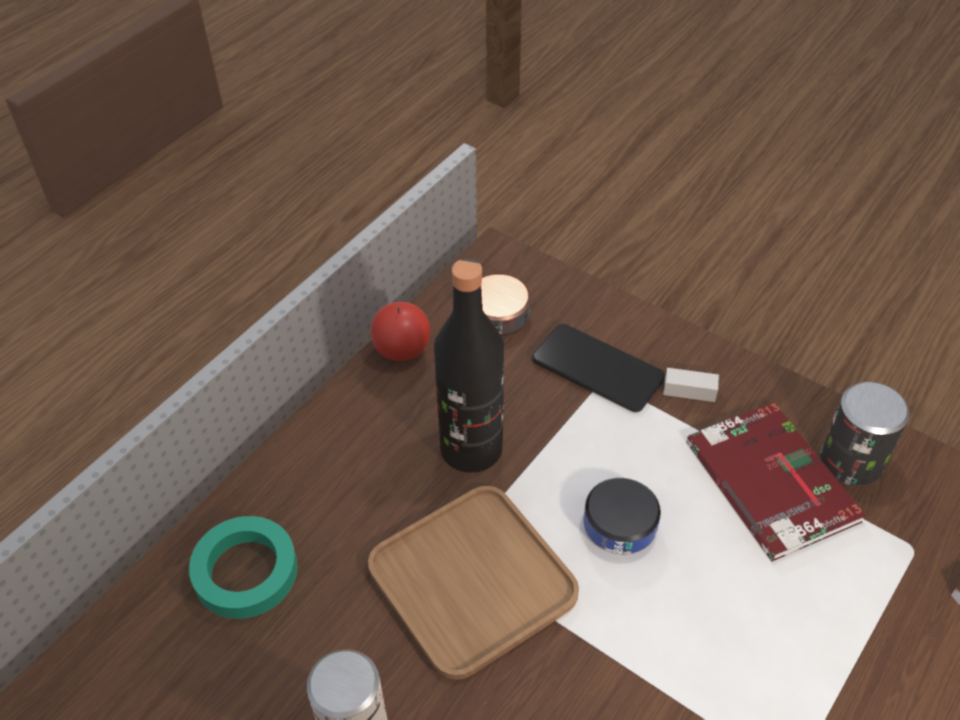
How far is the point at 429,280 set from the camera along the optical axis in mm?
1530

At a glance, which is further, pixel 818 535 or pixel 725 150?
pixel 725 150

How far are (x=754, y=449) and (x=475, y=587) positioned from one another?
0.376 metres

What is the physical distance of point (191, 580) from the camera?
1.139 m

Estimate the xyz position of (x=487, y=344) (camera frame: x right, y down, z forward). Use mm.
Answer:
(8, -16, 1110)

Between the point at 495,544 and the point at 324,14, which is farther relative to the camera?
the point at 324,14

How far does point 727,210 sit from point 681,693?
1654 millimetres

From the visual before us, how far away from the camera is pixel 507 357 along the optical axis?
1375 mm

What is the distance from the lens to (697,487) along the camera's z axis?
1238mm

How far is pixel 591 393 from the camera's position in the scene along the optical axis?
1335mm

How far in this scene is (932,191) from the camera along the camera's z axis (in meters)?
2.562

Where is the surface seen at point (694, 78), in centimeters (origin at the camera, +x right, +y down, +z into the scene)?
(58.6, -76.9, 287.8)

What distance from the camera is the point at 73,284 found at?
2.379m

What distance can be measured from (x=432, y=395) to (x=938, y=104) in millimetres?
2065

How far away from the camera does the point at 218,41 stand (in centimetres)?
301.7

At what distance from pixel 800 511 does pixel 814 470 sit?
2.47 inches

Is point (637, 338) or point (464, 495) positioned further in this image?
point (637, 338)
